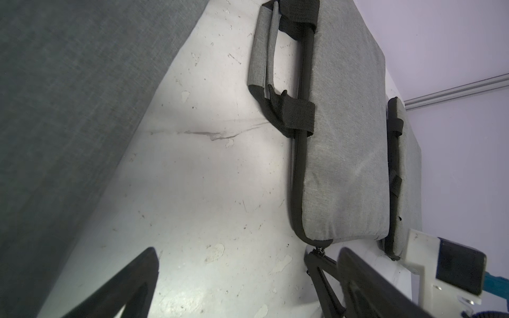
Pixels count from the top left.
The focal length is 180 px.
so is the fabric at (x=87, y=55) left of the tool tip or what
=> yes
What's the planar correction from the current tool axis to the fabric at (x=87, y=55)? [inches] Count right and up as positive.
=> [-3.3, 3.6]
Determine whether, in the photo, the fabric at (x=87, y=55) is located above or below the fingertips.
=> above
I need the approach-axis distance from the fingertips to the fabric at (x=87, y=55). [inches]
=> 1.6
